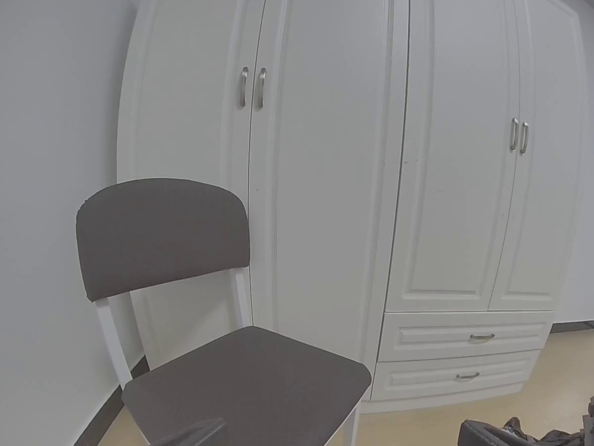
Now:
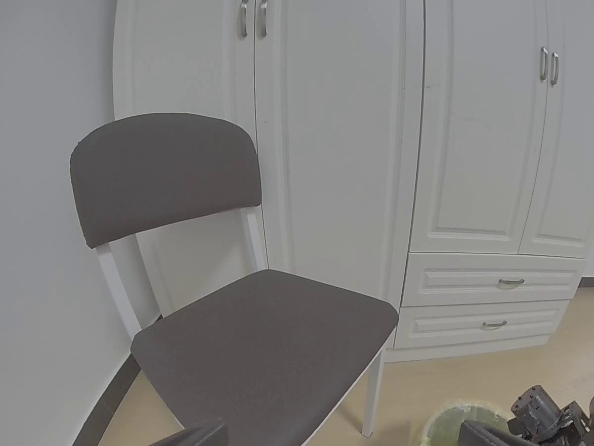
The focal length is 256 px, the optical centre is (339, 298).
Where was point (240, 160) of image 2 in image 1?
[232, 225]
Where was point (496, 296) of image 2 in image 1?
[468, 350]
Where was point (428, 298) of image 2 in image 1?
[403, 354]
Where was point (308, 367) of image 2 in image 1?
[288, 425]
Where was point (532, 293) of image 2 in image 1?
[503, 345]
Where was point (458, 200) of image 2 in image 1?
[430, 264]
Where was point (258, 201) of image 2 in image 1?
[246, 263]
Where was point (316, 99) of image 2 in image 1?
[303, 172]
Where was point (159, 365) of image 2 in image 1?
[151, 415]
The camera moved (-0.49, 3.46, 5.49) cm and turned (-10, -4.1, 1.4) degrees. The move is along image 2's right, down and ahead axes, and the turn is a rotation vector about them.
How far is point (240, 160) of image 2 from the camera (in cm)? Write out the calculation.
In image 1: (232, 225)
Lens distortion: too large to triangulate
Estimated depth ≈ 49.6 cm
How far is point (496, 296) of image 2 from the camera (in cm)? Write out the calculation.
In image 1: (468, 350)
Lens distortion: too large to triangulate
Estimated depth ≈ 82.1 cm
